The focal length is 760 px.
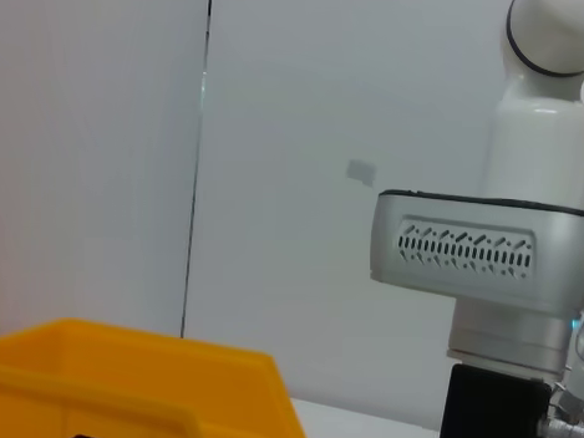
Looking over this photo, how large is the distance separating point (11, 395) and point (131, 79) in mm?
368

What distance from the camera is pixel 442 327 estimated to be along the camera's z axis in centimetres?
80.7

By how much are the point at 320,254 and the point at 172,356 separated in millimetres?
301

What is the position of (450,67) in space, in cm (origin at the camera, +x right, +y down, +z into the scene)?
(16.1, -15.5, 78.9)

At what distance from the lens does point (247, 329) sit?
87.4cm

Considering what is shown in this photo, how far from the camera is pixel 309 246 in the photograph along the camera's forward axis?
846mm

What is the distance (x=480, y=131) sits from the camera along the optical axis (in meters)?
0.784

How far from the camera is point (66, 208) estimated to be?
671mm

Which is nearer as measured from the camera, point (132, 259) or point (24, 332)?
point (24, 332)

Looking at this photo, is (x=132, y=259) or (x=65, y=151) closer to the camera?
(x=65, y=151)

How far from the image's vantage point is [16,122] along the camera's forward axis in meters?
0.600

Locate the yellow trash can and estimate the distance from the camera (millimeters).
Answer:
[115, 398], 447 millimeters

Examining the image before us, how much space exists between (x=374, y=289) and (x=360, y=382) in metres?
0.105

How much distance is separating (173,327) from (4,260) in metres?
0.315

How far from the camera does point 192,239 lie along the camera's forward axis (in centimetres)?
89.1

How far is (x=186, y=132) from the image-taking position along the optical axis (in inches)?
33.84

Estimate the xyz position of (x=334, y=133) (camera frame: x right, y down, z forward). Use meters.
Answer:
(0.046, -0.093, 0.830)
